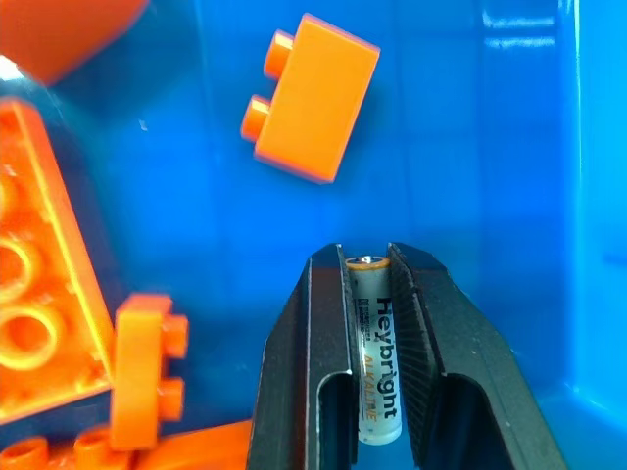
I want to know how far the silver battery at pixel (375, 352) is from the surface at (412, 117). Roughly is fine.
roughly 7 centimeters
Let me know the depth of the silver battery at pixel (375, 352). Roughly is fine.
About 9 centimeters.
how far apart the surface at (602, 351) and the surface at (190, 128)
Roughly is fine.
Roughly 14 centimeters.
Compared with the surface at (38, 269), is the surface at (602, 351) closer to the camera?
No
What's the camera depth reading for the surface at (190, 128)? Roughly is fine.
Depth: 10 centimeters.
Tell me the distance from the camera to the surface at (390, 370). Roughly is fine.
Somewhere near 9 centimeters.
